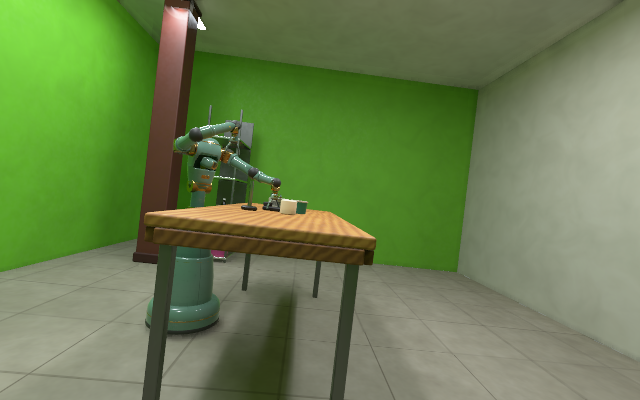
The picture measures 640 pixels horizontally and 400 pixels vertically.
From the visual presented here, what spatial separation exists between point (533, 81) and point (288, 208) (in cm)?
397.7

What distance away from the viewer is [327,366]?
180.5cm

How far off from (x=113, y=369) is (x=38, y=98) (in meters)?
2.820

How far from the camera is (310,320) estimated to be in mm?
2453

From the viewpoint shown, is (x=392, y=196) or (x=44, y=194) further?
(x=392, y=196)

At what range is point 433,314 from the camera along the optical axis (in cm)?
294.0

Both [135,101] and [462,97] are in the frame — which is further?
[462,97]

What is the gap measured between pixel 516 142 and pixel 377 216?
7.438ft

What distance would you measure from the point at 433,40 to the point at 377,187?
2.294m

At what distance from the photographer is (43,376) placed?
4.706ft

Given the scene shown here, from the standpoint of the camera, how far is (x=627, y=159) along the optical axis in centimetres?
265.1

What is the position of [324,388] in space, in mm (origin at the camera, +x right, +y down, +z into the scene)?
(24, 999, 1592)

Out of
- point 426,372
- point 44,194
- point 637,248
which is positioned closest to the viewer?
point 426,372

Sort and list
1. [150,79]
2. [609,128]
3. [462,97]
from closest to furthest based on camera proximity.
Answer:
[609,128]
[150,79]
[462,97]

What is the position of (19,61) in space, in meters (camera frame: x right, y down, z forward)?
(-2.670, -1.230, 2.669)

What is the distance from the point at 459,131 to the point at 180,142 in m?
4.757

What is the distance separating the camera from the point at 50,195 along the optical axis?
3158 millimetres

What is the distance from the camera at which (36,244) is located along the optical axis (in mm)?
3058

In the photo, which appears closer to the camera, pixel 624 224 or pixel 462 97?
pixel 624 224

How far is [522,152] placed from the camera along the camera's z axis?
3972mm

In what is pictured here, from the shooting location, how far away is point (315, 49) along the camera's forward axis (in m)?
4.479

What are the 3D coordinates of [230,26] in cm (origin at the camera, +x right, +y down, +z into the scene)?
(-122.6, -237.7, 411.7)

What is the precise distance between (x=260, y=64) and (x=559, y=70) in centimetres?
416.3
